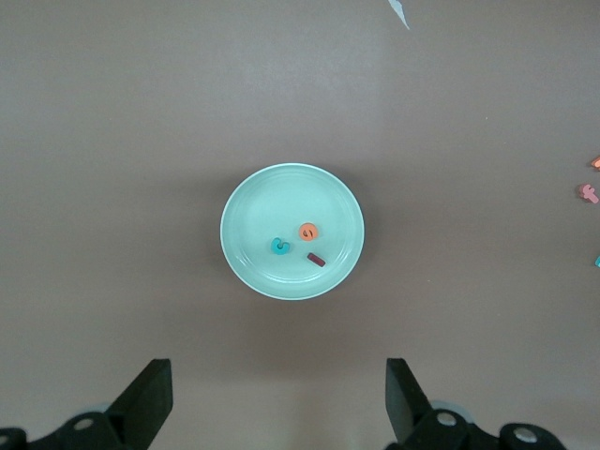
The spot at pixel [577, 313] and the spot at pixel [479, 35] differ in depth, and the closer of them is the spot at pixel [479, 35].
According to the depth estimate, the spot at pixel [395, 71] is 467 mm from the camera.
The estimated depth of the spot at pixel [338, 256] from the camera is 527 mm.
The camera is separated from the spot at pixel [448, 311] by 568 mm.
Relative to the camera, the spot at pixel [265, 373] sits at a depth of 591 mm.
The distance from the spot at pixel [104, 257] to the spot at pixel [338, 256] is 342 mm.
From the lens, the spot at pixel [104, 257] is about 527 mm away.
